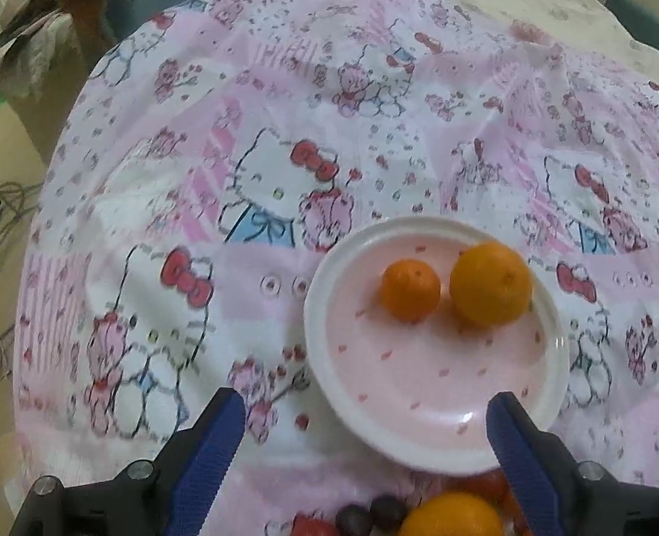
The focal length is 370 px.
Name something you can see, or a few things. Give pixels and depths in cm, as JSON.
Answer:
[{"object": "bigger orange", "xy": [492, 283], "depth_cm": 23.4}, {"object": "cover", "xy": [423, 111], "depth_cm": 38.5}]

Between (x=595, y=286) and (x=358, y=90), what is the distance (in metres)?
0.320

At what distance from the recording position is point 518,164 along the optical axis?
0.366 m

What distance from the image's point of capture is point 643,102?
1.641 ft

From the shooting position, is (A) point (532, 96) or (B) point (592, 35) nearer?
(A) point (532, 96)

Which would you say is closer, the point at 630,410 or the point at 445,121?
the point at 630,410

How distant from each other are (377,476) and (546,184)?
1.128 feet

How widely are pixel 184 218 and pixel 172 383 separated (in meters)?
0.124

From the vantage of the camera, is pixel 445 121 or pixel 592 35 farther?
pixel 592 35

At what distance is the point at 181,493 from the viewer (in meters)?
0.066

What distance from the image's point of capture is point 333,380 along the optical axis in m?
0.215

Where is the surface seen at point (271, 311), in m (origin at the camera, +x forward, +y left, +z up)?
(0.249, 0.039, -0.029)

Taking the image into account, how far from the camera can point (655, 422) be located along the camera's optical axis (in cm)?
21.3

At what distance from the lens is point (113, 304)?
232 millimetres

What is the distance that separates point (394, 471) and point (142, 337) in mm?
188

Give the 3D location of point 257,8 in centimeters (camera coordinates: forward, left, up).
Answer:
(42.5, 11.1, 36.9)

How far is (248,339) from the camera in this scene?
0.235 meters

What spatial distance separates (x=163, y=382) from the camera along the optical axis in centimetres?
21.1
